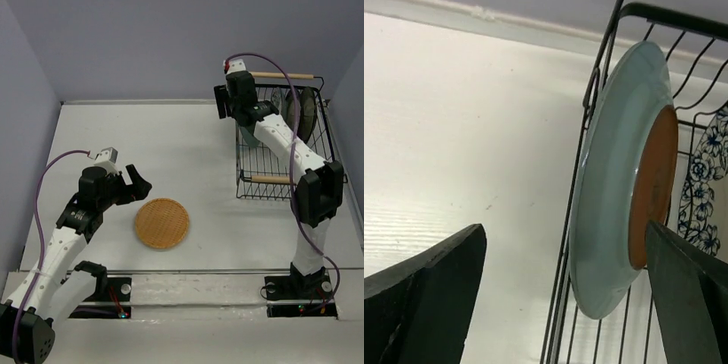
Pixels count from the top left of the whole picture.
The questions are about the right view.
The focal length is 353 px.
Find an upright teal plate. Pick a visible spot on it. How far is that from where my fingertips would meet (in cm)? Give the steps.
Where the fingertips would meet: pixel (564, 229), depth ≈ 14.9 cm
Upright teal plate: pixel (615, 172), depth ≈ 21.0 cm
Ahead = object depth − fingertip depth = 21.0 − 14.9 = 6.1 cm
Right of the fingertips ≈ 2.8 cm
Down from the fingertips ≈ -2.6 cm
Straight-line distance = √(ahead² + right² + down²) = √(6.1² + 2.8² + (-2.6)²) = 7.2 cm
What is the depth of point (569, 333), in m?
0.349
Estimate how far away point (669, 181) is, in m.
0.306
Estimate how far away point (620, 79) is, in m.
0.218
